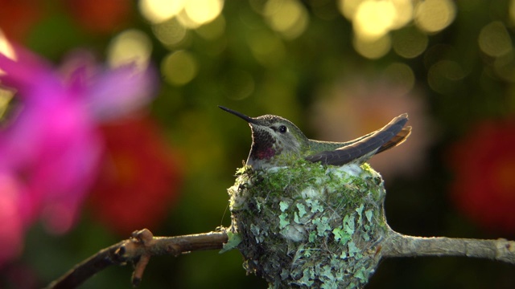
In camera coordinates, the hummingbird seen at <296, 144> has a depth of 0.490 m.
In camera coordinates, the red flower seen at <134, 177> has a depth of 0.626 m.
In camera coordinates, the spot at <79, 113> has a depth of 0.378 m.
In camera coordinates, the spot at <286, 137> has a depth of 0.485 m.
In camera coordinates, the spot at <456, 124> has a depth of 0.776 m.
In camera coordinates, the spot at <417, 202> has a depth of 0.780 m.
